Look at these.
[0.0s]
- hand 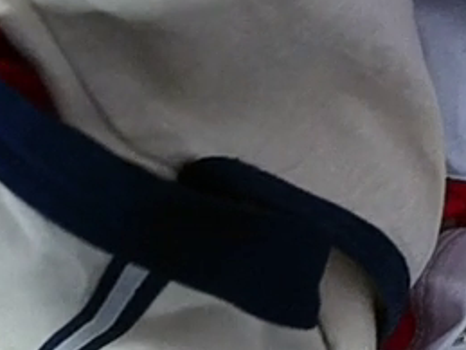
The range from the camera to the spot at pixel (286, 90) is 9.9 cm.
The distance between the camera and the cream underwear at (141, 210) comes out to 9.0 cm.
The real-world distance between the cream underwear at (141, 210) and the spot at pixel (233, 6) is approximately 3.4 cm.
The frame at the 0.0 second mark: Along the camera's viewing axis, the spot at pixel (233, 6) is 9.2 cm out.
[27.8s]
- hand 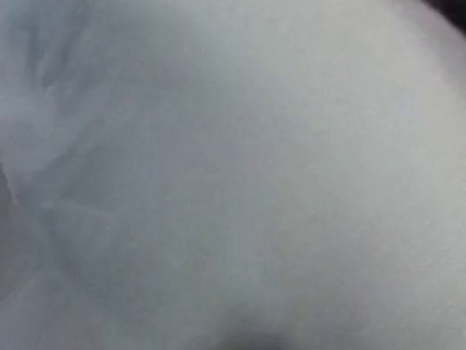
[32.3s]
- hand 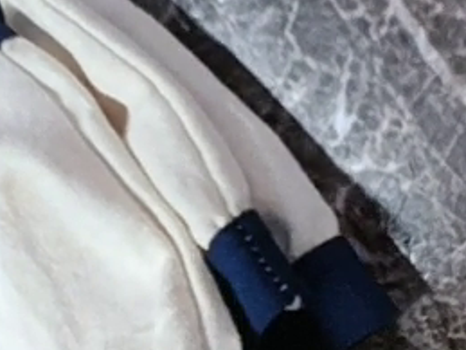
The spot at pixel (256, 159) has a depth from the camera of 9.6 cm.
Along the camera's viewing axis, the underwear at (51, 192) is 10.4 cm out.
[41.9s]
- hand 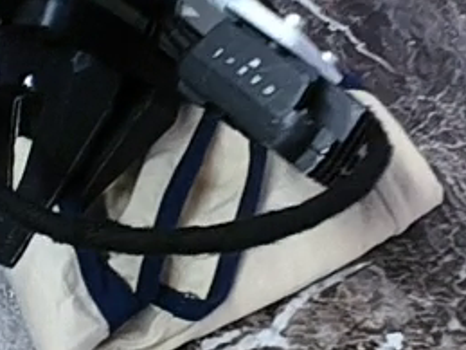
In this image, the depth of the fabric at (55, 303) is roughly 19.1 cm.
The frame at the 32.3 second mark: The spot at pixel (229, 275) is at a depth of 8.9 cm.
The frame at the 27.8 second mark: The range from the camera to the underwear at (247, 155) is 7.6 cm.
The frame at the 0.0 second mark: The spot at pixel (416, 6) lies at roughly 11.7 cm from the camera.
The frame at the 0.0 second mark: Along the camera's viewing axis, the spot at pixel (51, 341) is 10.6 cm out.
